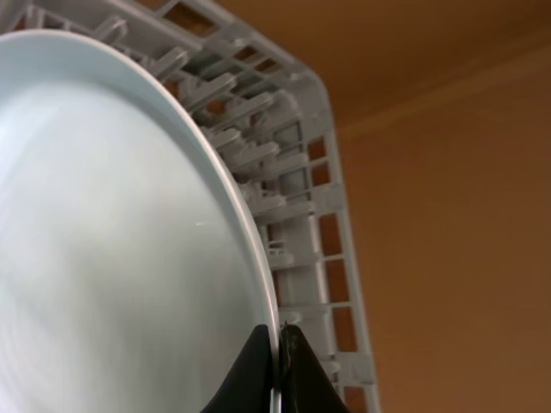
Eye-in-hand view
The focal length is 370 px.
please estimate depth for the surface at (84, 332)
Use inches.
Approx. 5.7 in.
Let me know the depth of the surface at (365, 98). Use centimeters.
Approx. 56.8 cm.
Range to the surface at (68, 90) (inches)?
Approx. 5.0 in.
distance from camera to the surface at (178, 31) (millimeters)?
Approx. 337 mm.
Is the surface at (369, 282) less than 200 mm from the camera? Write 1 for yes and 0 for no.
0
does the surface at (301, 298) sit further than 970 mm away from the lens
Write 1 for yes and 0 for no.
0
